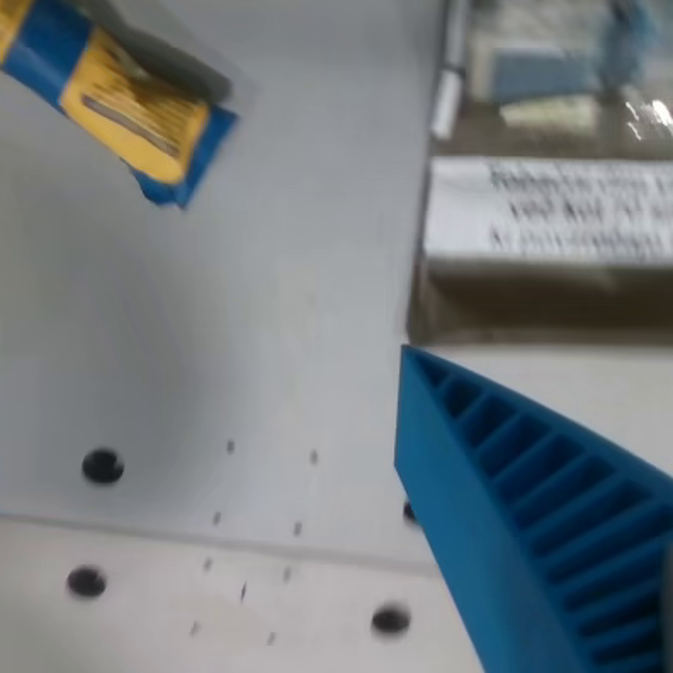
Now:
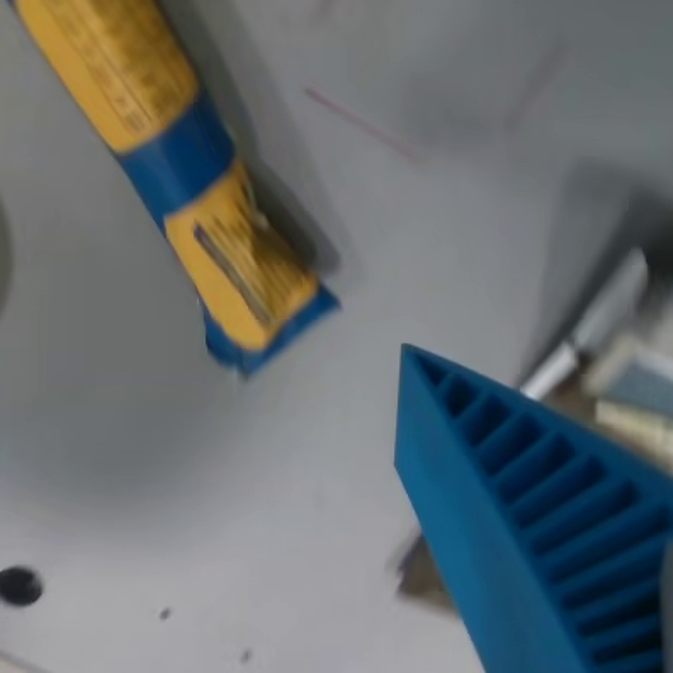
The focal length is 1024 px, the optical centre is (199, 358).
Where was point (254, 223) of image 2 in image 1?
[130, 76]
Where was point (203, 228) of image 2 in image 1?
[87, 95]
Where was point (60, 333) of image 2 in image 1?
[38, 240]
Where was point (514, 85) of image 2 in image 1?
out of view
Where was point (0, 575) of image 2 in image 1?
[86, 460]
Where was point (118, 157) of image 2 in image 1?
[0, 67]
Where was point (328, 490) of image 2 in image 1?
[313, 285]
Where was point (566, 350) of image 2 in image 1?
[449, 76]
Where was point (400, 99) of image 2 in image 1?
out of view
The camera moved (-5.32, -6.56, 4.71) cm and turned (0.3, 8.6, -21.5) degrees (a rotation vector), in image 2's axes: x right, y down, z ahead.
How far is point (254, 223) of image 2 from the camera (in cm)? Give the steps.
Match in image 1: (130, 76)
Lens distortion: small
Without the rotation = (130, 76) rotated by (-0.3, -8.6, 21.5) degrees = (87, 43)
Shift in y = 43 − 223 = -180 px
Pixels from centre = 43 − 358 = -315 px
Depth = (focal length × move down − pixels from centre × move ahead) ÷ shift = (1024 × (-6.56) − (-315) × 4.71) ÷ (-180) = (-6717.44 − (-1483.65)) ÷ (-180) = -5233.79 ÷ (-180) = 29.1 cm
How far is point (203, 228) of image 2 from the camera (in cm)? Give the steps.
Match in image 1: (87, 95)
Lens distortion: small
Without the rotation = (87, 95) rotated by (-0.3, -8.6, 21.5) degrees = (38, 43)
Shift in y = 43 − 228 = -185 px
Pixels from centre = 43 − 358 = -315 px
Depth = (focal length × move down − pixels from centre × move ahead) ÷ shift = (1024 × (-6.56) − (-315) × 4.71) ÷ (-185) = (-6717.44 − (-1483.65)) ÷ (-185) = -5233.79 ÷ (-185) = 28.3 cm
